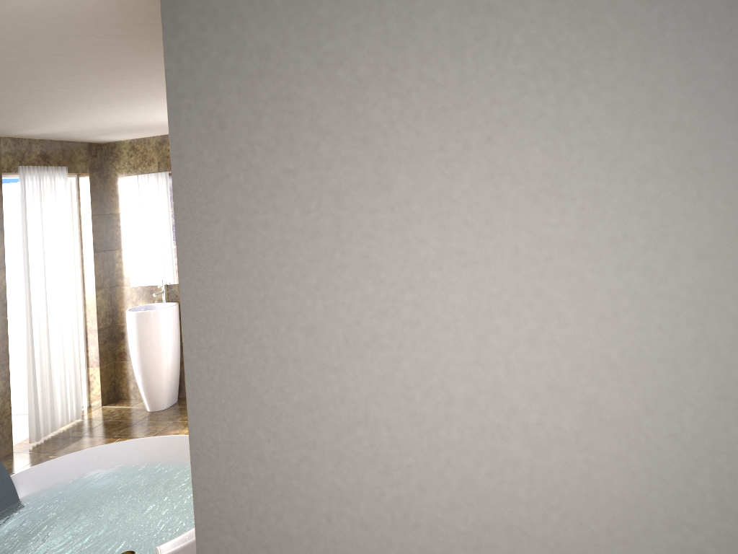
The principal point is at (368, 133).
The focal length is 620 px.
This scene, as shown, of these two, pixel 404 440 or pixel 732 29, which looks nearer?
pixel 732 29

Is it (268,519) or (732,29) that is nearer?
(732,29)

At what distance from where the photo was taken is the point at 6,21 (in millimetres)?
2251

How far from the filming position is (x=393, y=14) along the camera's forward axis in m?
1.49

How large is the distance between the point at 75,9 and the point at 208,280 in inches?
46.8

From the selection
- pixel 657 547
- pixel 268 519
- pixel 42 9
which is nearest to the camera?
pixel 657 547

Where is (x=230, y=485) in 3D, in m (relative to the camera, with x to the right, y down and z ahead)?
(-0.34, 0.86, 1.53)

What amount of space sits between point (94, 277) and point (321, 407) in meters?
5.19

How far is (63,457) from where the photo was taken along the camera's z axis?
13.6 ft

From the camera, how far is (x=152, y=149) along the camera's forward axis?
609 centimetres

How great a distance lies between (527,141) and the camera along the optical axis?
138 centimetres

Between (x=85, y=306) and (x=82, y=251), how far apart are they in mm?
520

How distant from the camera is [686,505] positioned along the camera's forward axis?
4.11 feet

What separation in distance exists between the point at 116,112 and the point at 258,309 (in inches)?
132

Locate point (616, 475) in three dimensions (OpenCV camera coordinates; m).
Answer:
(0.51, 0.71, 1.29)

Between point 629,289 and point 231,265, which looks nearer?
point 629,289

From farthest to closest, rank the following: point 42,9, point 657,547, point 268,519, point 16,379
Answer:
1. point 16,379
2. point 42,9
3. point 268,519
4. point 657,547

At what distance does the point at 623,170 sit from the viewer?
1.32 m

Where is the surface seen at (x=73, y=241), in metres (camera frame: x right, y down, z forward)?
(-2.85, 1.04, 6.01)

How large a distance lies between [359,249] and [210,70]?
1.98ft

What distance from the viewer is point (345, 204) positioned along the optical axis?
58.8 inches

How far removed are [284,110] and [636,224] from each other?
85 centimetres

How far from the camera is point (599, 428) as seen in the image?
4.28ft
